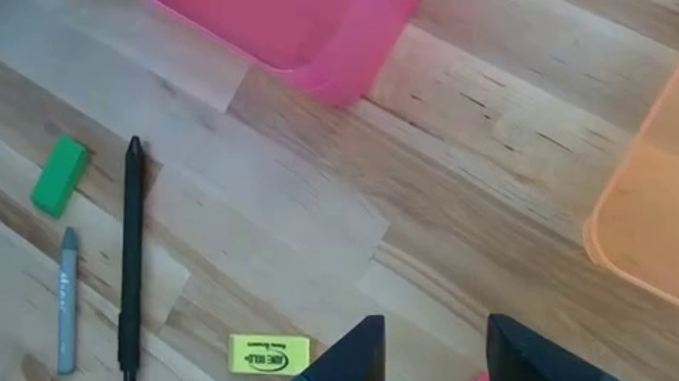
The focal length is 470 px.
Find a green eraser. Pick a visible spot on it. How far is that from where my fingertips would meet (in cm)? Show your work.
Where the fingertips would meet: at (443, 333), depth ≈ 10.9 cm
Green eraser: at (65, 168), depth ≈ 28.1 cm
Forward = object depth − fingertip depth = 28.1 − 10.9 = 17.2 cm
Right of the fingertips ≈ -21.4 cm
Down from the fingertips ≈ -7.1 cm
Distance = √(forward² + right² + down²) = √(17.2² + (-21.4)² + (-7.1)²) = 28.4 cm
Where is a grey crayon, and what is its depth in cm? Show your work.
Position in the image: (70, 245)
Edges: (65, 374), (69, 228)
Apparent size = √((69 − 65)² + (374 − 228)²) = 146 px
Physical size ≈ 8.8 cm
Depth = focal length × physical size / apparent size = 470 × 8.8 / 146 = 28.3 cm
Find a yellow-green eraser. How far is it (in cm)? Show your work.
Position in the image: (268, 354)
Edges: (229, 353), (309, 356)
Apparent size = √((309 − 229)² + (356 − 353)²) = 80 px
Physical size ≈ 4.5 cm
Depth = focal length × physical size / apparent size = 470 × 4.5 / 80 = 26.4 cm
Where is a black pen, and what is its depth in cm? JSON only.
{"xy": [135, 162], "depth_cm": 27.1}
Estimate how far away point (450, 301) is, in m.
0.238
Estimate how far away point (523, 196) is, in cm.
23.3
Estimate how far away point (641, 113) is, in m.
0.224
